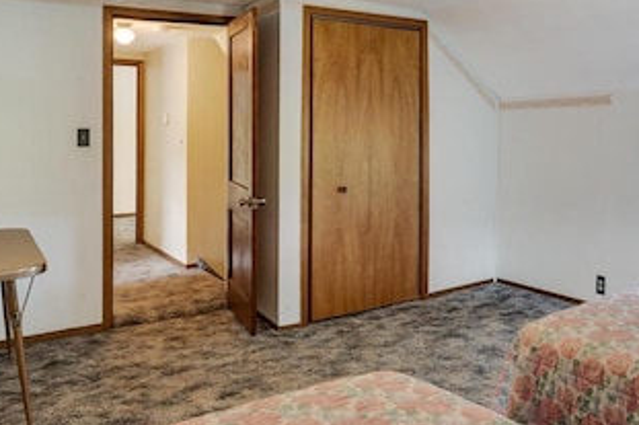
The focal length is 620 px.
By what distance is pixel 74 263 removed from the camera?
155 inches

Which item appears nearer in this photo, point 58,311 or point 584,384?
point 584,384

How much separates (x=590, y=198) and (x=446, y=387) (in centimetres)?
194

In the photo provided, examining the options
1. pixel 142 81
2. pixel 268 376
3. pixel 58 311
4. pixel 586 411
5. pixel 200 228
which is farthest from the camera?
pixel 142 81

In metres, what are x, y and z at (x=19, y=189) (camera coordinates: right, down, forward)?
(-1.68, -0.15, 3.76)

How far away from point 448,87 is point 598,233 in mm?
1513

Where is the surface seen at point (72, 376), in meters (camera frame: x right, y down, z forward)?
(-1.21, 0.80, 3.36)

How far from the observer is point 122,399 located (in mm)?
3084

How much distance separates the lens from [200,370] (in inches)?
134

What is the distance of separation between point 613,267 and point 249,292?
2.43m

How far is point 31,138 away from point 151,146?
3072 mm

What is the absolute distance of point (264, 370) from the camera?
133 inches

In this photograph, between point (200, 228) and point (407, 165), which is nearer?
point (407, 165)

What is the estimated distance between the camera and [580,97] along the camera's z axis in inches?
163

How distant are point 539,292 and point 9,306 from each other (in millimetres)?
3452

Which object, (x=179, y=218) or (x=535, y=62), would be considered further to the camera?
(x=179, y=218)

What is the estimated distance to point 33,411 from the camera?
2.99m

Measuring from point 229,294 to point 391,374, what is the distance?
2.92m

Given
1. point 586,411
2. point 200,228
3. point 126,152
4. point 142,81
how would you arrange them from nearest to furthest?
1. point 586,411
2. point 200,228
3. point 142,81
4. point 126,152

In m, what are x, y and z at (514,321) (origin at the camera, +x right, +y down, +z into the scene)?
(1.29, 0.71, 4.00)

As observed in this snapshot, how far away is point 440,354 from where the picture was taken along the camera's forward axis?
11.5 ft

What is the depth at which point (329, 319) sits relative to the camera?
162 inches

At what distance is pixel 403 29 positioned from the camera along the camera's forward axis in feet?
13.7
